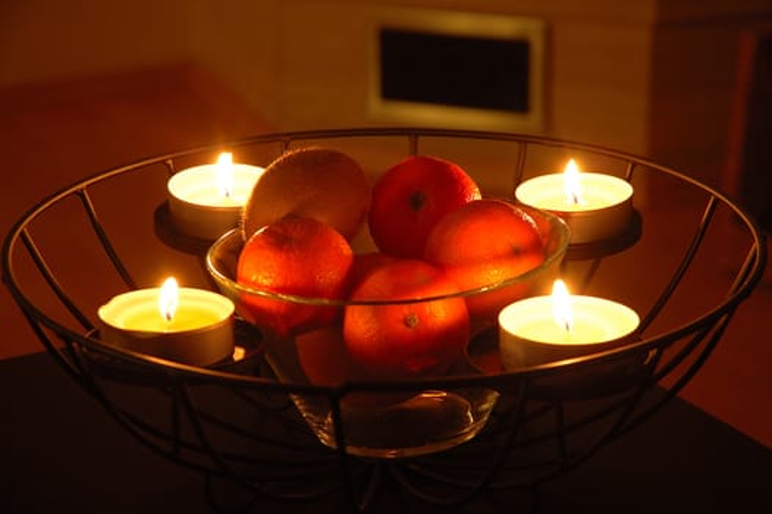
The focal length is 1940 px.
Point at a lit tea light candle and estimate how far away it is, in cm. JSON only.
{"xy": [561, 328], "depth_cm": 81.6}
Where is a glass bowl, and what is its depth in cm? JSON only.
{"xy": [379, 397], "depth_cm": 82.1}
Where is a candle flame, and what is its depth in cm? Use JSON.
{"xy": [562, 306], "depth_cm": 82.0}
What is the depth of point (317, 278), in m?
0.80
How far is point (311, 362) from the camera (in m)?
0.82
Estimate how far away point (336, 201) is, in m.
0.87
